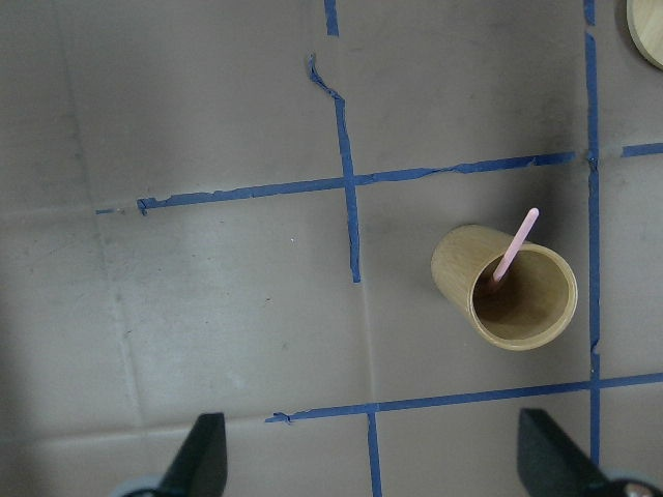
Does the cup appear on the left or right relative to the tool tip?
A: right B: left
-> A
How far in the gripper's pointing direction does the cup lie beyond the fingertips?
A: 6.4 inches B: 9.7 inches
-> B
